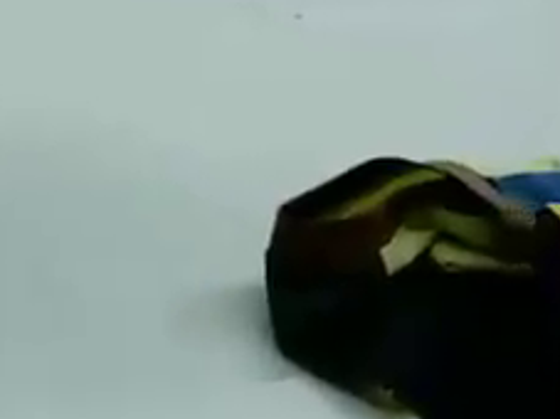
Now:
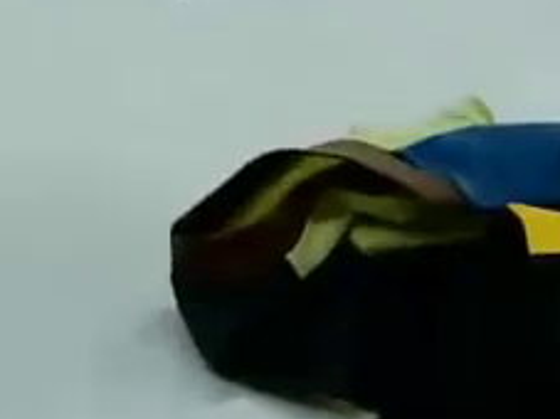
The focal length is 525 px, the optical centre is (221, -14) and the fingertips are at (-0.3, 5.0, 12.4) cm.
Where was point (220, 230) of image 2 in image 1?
[323, 216]
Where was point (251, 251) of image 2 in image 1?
[346, 240]
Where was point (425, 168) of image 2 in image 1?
[510, 197]
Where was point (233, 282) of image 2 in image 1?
[324, 264]
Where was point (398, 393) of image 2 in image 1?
[447, 399]
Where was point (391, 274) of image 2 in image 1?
[460, 291]
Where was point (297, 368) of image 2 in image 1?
[361, 360]
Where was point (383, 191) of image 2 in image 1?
[470, 210]
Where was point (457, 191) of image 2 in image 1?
[532, 219]
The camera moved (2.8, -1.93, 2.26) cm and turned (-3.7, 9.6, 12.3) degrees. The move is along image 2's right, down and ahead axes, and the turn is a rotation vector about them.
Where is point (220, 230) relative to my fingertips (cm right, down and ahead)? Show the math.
In image 1: (323, 216)
Lens distortion: significant, but it mostly cancels in the depth
With the camera's turn undone = (323, 216) rotated by (3.7, -9.6, -12.3) degrees = (274, 155)
Parallax in y = 155 - 230 = -75 px
Pixels from centre = 155 - (-14) = 169 px
Depth = (focal length * move down - pixels from centre * move ahead) / parallax = (525 * (-1.93) - 169 * 2.26) / (-75) = (-1013.25 - 381.94) / (-75) = -1395.19 / (-75) = 18.6 cm
Right of the camera: about 0.0 cm
Down from the camera: about 9.4 cm
From the fingertips = (right, down, depth) - fingertips = (0.0, 9.4, 18.6) - (-0.3, 5.0, 12.4) = (0.3, 4.4, 6.2) cm
Between the fingers? no
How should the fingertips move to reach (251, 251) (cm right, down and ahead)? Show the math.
In image 1: (346, 240)
Lens distortion: significant, but it mostly cancels in the depth
With the camera's turn undone = (346, 240) rotated by (3.7, -9.6, -12.3) degrees = (299, 171)
Parallax in y = 171 - 251 = -80 px
Pixels from centre = 171 - (-14) = 185 px
Depth = (focal length * move down - pixels from centre * move ahead) / parallax = (525 * (-1.93) - 185 * 2.26) / (-80) = (-1013.25 - 418.1) / (-80) = -1431.35 / (-80) = 17.9 cm
Right of the camera: about 1.1 cm
Down from the camera: about 10.0 cm
From the fingertips = (right, down, depth) - fingertips = (1.1, 10.0, 17.9) - (-0.3, 5.0, 12.4) = (1.4, 5.0, 5.5) cm
Between the fingers? no
